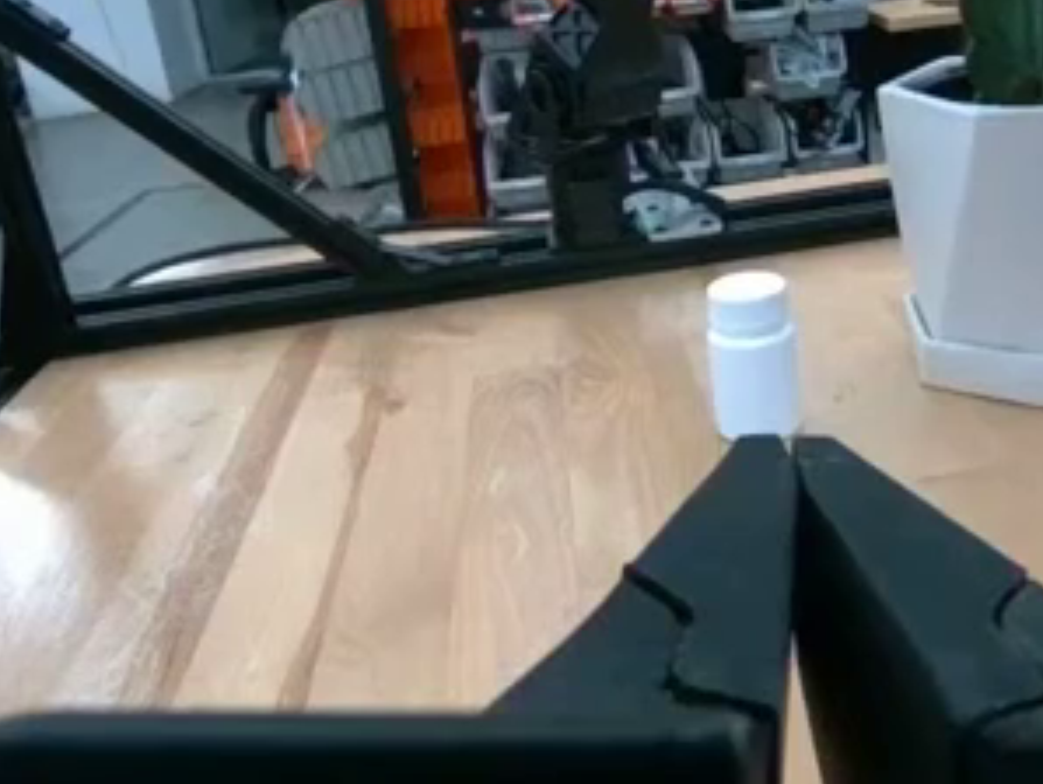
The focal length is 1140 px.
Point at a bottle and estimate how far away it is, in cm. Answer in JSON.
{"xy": [747, 299], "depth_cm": 49.4}
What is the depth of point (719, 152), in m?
2.493
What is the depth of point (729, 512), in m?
0.084
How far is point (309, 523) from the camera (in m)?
0.488
